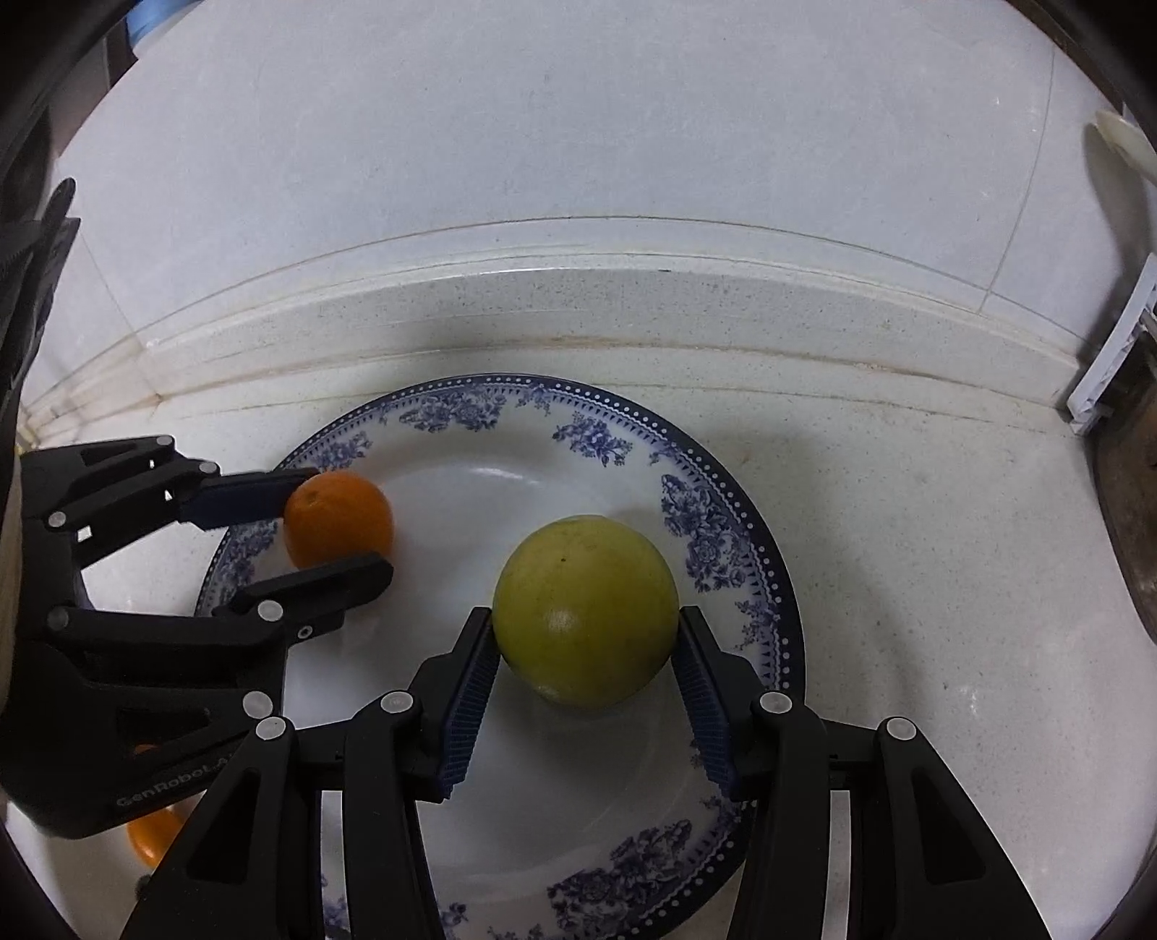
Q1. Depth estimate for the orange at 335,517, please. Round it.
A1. 12 centimeters.

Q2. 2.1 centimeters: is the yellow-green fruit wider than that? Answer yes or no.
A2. Yes.

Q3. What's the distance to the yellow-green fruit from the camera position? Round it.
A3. 9 centimeters.

